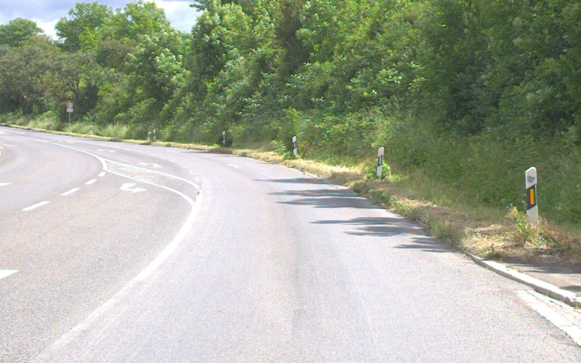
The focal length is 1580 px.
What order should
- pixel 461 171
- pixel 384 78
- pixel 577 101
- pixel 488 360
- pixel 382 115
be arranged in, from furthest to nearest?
pixel 384 78 → pixel 382 115 → pixel 461 171 → pixel 577 101 → pixel 488 360

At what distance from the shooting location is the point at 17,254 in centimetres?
1823

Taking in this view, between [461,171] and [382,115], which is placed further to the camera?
[382,115]

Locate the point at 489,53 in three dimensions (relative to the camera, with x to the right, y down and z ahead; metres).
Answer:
(4.79, -3.06, 37.94)

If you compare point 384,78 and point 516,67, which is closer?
point 516,67

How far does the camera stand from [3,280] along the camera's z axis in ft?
50.1

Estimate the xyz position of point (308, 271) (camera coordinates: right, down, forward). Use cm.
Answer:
(20, 94, 1675)

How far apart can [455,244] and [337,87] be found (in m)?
48.1

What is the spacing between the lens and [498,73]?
35806 mm

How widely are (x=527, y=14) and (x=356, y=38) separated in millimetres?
43079

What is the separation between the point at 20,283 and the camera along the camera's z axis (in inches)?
591

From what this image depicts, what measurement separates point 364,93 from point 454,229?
41292 millimetres

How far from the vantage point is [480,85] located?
3674 cm

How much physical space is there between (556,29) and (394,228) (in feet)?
22.4

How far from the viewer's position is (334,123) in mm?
59292

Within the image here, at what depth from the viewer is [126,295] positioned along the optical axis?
1415 cm

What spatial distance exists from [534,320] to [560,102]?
13511 millimetres

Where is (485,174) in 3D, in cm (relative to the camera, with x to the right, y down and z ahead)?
(395, -13, 3191)

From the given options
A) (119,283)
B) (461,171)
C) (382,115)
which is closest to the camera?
(119,283)

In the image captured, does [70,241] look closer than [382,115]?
Yes

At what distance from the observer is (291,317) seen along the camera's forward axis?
1275 cm

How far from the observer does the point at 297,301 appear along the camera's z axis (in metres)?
13.9

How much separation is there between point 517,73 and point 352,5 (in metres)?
39.6
